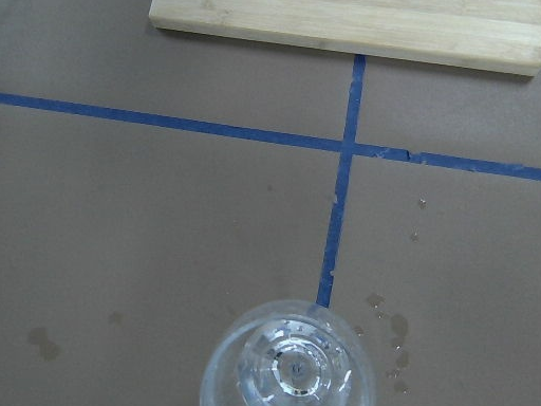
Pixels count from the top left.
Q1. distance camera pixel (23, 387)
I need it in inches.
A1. 15.1 in

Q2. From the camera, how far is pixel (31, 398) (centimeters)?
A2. 38.2 cm

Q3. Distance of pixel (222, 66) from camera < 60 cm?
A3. yes

